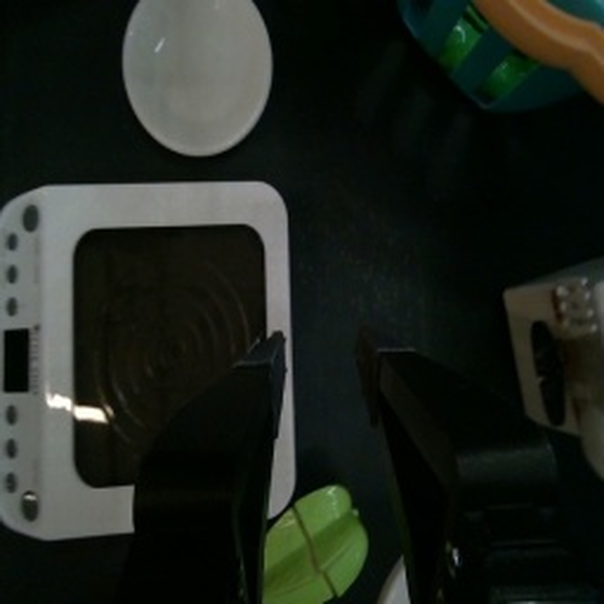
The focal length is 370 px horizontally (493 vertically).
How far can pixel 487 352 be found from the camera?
259 mm

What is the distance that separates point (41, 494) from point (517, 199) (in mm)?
343

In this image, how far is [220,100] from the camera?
238 mm

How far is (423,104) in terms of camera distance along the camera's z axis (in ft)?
0.87

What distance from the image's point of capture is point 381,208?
10.11 inches

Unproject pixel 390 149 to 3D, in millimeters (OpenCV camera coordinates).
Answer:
(61, -79, 259)

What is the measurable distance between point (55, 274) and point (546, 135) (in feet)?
1.13

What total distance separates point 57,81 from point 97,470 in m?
0.18

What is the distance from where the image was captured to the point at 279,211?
0.794 feet

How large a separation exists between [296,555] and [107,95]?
24.2 centimetres

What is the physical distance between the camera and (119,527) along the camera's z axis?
0.712ft

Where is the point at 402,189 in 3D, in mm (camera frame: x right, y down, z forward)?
(69, -58, 259)

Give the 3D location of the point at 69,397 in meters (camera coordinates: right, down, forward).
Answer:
(-0.139, 0.043, 0.218)

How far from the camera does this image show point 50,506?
0.696 ft

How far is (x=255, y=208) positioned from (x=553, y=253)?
0.713 ft

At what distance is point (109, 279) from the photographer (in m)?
0.23

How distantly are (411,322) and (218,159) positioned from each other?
15.2 centimetres

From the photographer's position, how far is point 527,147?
27.1 centimetres
